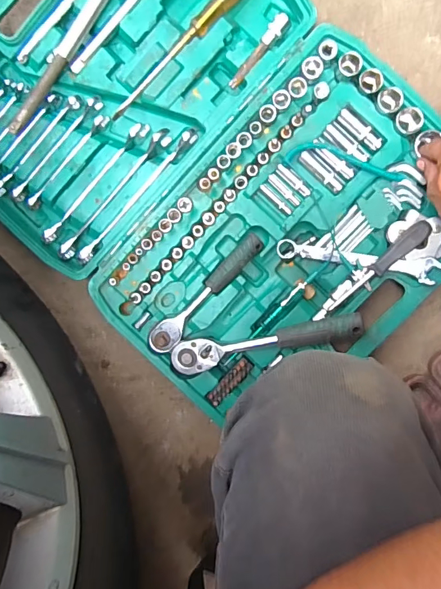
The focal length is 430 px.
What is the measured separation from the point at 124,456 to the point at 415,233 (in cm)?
49.1

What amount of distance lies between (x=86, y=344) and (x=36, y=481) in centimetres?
22.3

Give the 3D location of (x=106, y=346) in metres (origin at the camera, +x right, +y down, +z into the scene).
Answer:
(-0.161, 0.074, 0.614)

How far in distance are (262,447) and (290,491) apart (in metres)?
0.033

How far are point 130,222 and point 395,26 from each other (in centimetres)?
42.1

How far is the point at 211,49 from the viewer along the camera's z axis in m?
0.536

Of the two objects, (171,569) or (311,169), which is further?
(171,569)

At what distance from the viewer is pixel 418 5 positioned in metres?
0.550

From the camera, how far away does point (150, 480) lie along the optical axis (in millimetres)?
623

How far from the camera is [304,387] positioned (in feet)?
0.976

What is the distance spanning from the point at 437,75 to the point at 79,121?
1.533 ft

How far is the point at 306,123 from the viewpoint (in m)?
0.538

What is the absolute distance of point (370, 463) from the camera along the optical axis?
265 millimetres

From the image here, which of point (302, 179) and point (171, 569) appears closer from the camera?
point (302, 179)

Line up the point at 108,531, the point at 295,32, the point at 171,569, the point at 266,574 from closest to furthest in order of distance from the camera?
the point at 266,574 → the point at 108,531 → the point at 295,32 → the point at 171,569

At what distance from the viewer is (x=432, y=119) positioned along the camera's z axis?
51.2 cm

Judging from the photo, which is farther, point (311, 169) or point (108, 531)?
point (311, 169)

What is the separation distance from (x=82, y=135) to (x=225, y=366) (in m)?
0.355

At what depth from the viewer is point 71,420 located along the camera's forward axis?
51.0 cm

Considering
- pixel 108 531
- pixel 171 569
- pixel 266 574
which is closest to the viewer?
pixel 266 574

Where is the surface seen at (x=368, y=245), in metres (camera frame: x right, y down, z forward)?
(0.185, -0.061, 0.544)

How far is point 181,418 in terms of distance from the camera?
61.4cm

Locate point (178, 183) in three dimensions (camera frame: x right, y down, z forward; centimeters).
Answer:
(-5.3, -13.9, 54.3)
